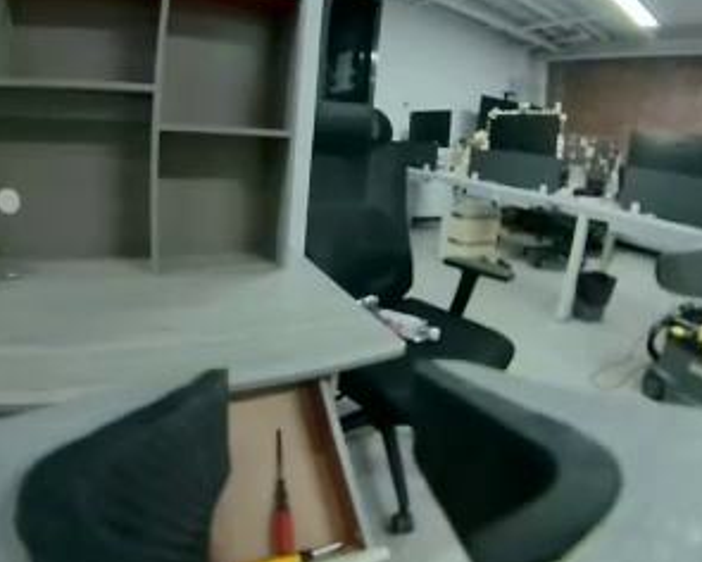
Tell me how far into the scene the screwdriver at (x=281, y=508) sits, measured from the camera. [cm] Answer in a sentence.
The screwdriver at (x=281, y=508) is at a depth of 45.7 cm.

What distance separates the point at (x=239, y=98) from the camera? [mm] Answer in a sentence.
From the lens, the point at (x=239, y=98) is about 650 mm away.

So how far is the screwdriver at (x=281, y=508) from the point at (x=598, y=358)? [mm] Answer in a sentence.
The distance of the screwdriver at (x=281, y=508) from the point at (x=598, y=358) is about 1959 mm.

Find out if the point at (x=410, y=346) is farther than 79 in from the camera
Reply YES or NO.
NO

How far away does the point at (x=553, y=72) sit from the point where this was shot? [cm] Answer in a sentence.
The point at (x=553, y=72) lies at roughly 418.9 cm from the camera.

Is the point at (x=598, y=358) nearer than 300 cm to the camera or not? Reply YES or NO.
YES

